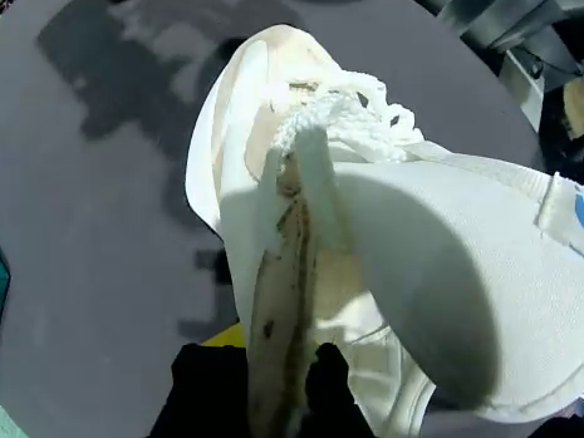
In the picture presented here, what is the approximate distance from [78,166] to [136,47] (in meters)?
0.142

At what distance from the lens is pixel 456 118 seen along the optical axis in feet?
0.760

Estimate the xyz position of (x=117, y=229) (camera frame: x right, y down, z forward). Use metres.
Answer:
(-0.155, 0.008, 0.201)

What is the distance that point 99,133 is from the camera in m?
0.201

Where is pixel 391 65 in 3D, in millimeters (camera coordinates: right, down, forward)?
(104, -157, 227)

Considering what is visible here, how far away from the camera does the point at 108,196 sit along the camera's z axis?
201 mm

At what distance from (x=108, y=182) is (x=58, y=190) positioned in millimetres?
72

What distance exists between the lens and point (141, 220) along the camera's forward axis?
0.203 metres

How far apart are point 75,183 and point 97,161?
0.034 metres

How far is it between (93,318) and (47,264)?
8.3 centimetres

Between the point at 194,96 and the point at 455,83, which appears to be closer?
the point at 194,96

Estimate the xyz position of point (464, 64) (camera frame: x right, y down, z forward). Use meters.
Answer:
(0.217, -0.191, 0.237)

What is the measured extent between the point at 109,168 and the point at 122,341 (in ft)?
0.545

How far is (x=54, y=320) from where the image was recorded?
0.617 ft

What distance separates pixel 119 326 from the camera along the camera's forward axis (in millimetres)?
197

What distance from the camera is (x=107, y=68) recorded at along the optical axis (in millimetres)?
202

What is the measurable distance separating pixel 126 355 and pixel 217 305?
0.116 meters

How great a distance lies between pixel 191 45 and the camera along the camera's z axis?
211 mm

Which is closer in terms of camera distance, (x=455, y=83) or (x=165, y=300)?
(x=165, y=300)

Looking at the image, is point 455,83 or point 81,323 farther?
point 455,83

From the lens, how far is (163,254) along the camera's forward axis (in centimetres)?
20.4
